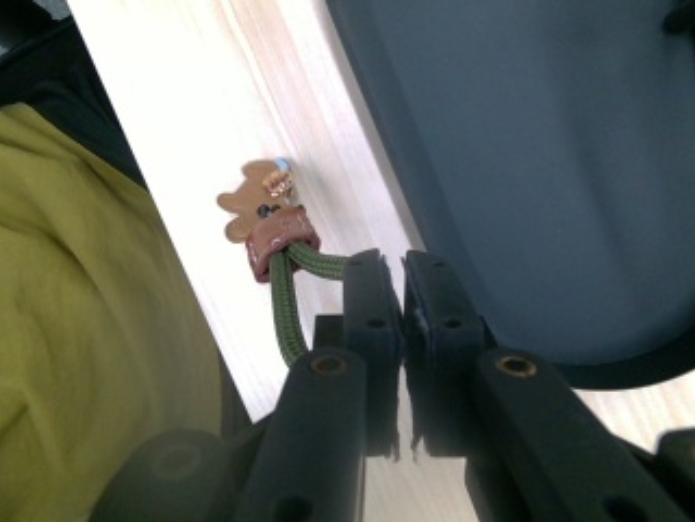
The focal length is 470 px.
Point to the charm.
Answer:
[261,201]

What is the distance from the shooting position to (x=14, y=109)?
1.150 ft

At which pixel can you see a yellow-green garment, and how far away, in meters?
(22, 327), 0.290 meters

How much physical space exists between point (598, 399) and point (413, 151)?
166mm

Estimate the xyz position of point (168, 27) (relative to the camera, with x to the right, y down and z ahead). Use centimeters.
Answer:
(-9.4, -12.3, 24.7)

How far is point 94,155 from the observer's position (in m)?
0.333

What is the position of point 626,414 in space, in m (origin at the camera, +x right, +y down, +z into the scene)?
(0.151, 0.083, 0.252)

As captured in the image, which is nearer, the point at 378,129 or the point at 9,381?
the point at 378,129

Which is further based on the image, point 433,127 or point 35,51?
point 35,51

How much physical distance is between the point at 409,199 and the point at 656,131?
0.121 m

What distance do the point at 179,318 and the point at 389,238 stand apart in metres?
0.163

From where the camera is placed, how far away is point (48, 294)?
299 millimetres

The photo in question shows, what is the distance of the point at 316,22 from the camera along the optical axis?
0.238 metres

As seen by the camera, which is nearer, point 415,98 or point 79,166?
point 415,98

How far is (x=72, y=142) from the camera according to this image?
0.333m

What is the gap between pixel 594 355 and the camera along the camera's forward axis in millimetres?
244

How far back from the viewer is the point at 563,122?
228 millimetres

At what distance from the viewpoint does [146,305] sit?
1.032ft

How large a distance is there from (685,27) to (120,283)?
33.7 centimetres
